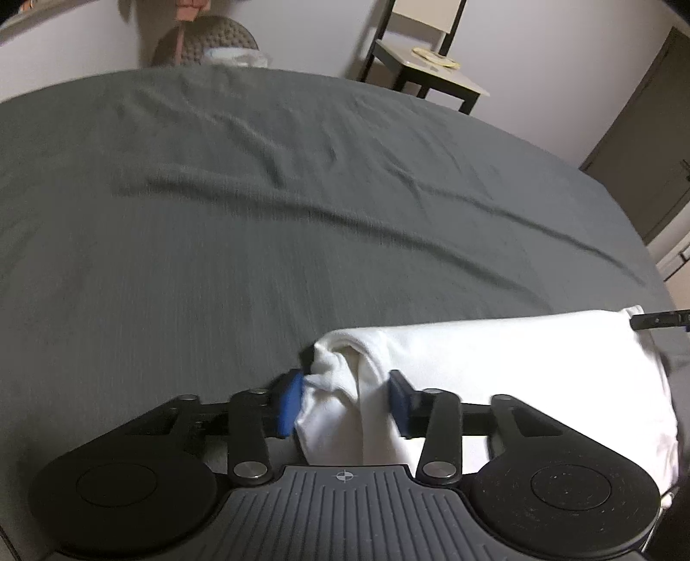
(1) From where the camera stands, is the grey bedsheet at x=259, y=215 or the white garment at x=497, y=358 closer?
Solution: white garment
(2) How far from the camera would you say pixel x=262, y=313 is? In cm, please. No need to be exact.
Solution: 18
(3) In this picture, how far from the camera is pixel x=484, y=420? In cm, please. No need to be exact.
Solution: 9
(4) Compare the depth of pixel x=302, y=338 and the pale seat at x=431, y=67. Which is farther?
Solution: pale seat at x=431, y=67
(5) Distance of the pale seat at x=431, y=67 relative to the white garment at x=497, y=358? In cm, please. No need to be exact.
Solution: 131
